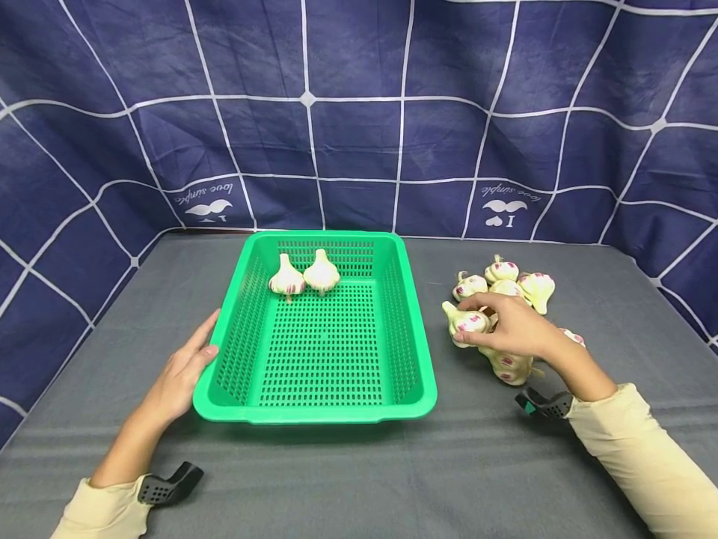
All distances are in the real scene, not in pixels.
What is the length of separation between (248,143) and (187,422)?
0.497m

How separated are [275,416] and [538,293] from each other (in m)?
0.481

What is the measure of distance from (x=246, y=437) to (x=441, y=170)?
0.570 metres

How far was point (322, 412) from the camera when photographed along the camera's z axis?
36.1 cm

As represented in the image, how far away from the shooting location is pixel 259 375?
0.492 m

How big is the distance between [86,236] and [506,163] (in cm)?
71.7

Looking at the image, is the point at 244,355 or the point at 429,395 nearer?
the point at 429,395

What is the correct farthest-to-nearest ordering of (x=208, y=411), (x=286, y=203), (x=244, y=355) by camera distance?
(x=286, y=203) > (x=244, y=355) > (x=208, y=411)

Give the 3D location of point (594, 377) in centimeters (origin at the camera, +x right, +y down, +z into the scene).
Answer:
(25.4, 12.9, 37.6)

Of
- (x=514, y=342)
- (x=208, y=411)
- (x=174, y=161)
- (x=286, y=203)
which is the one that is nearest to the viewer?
(x=208, y=411)

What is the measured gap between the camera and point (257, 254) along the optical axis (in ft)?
1.864

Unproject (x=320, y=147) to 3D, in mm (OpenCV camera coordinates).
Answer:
(-66, -234, 594)

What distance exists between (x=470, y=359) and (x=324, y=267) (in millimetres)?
285

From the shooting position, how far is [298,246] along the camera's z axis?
60.6 cm

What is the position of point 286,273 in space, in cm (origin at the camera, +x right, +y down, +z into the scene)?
(-12.4, 0.8, 58.5)

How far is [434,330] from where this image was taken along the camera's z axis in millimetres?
584

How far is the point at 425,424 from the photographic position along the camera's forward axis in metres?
0.457

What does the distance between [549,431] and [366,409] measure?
27.2 cm

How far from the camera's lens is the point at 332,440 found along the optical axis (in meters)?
0.437

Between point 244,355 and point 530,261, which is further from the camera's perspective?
point 530,261

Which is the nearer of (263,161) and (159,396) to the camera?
(159,396)

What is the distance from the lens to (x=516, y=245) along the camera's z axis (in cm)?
76.7

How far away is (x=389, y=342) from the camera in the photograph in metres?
0.520
